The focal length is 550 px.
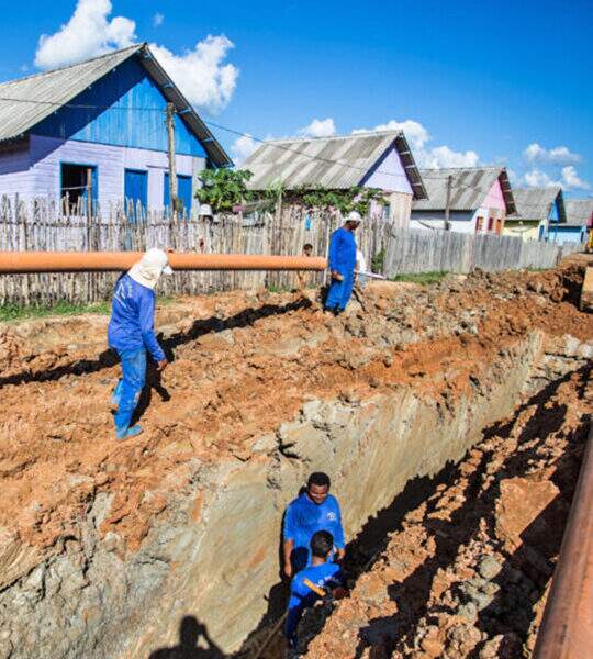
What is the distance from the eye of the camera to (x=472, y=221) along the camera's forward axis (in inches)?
1115

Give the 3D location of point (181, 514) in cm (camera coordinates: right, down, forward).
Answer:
(-96, 155, 458)

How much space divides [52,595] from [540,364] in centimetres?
813

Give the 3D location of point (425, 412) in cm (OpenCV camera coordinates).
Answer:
(167, 108, 711)

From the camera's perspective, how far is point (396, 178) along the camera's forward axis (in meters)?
21.1

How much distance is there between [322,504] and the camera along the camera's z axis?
5.26 m

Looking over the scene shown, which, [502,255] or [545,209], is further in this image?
[545,209]

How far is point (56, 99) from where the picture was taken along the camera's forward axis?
1251 cm

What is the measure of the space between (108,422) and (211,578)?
5.71 feet

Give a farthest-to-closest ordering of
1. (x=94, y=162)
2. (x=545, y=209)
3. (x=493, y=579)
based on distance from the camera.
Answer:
(x=545, y=209) > (x=94, y=162) > (x=493, y=579)

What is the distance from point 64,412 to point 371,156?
1650cm

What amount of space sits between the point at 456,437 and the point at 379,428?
1.90 m

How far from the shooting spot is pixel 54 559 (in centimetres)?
392

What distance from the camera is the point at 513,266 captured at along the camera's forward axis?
22.5 metres

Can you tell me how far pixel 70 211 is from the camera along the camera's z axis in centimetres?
886

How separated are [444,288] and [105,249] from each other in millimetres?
6403

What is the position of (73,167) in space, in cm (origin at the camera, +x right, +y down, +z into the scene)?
(-542, -393, 1330)

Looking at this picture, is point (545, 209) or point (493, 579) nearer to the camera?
point (493, 579)

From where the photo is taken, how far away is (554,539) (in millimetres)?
3678

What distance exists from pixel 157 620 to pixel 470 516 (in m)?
2.71

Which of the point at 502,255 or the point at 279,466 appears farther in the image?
the point at 502,255

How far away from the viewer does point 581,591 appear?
160 cm

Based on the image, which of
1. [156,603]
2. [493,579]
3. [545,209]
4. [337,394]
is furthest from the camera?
[545,209]
